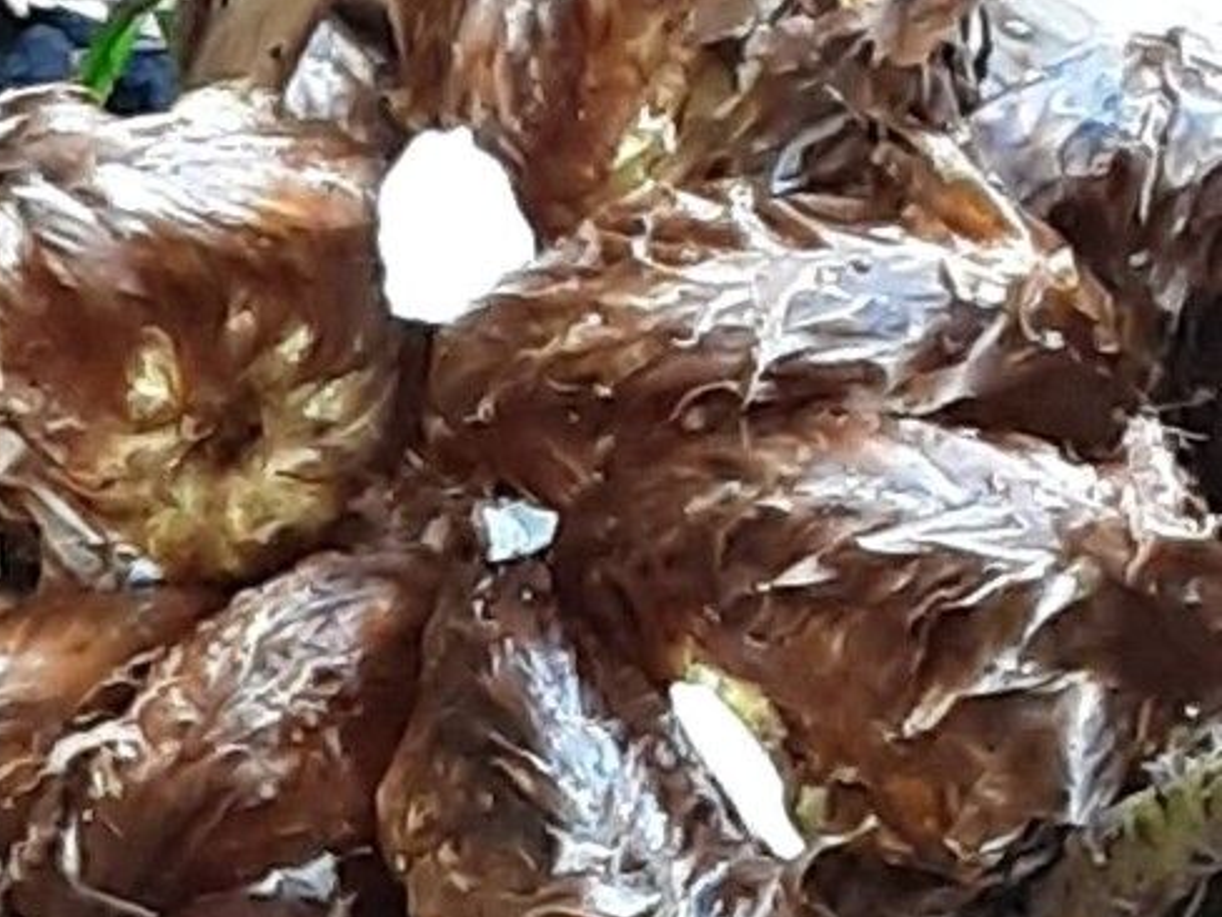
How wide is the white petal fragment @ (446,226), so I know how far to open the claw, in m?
0.010m
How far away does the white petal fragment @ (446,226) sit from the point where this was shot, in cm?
33.3cm
